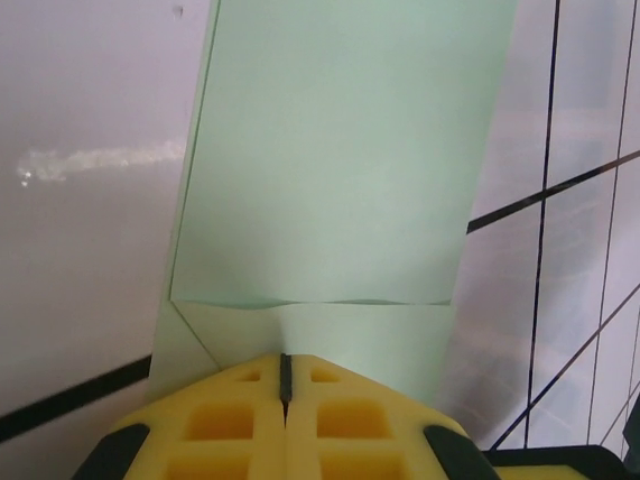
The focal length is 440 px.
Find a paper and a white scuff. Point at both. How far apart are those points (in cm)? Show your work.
Paper: pixel (356, 58), depth ~ 9.8 cm
White scuff: pixel (46, 166), depth ~ 6.2 cm
Offset across the image ~ 5.7 cm
Depth offset = 9.8 - 6.2 = 3.6 cm
Distance = sqrt(offset across the image**2 + depth offset**2) = sqrt(5.7**2 + 3.6**2) = 6.7 cm
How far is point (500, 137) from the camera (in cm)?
14.7
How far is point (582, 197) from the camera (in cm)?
21.0
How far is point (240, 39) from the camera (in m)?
0.079
